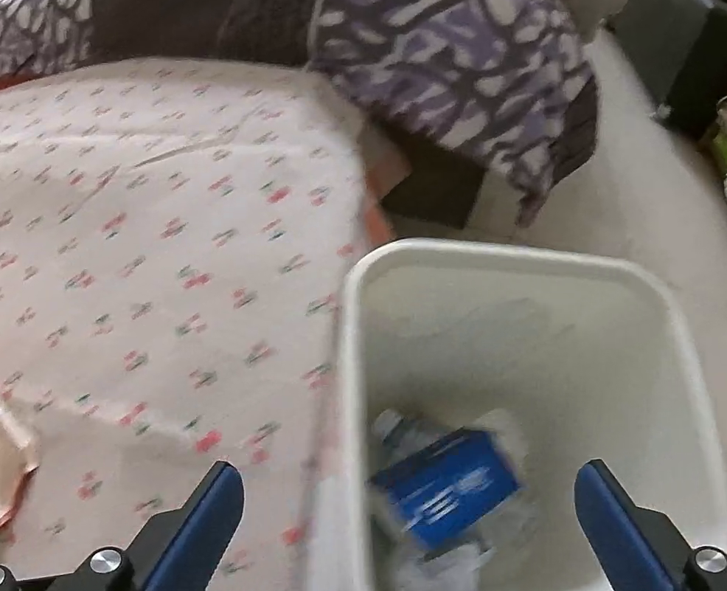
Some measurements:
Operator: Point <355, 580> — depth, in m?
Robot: 0.16 m
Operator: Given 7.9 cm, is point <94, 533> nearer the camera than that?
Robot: No
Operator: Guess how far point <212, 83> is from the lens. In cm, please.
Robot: 35 cm
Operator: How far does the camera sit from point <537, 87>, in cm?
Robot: 38 cm
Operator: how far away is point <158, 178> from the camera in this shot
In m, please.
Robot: 0.28 m
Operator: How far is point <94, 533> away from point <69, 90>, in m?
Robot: 0.39 m
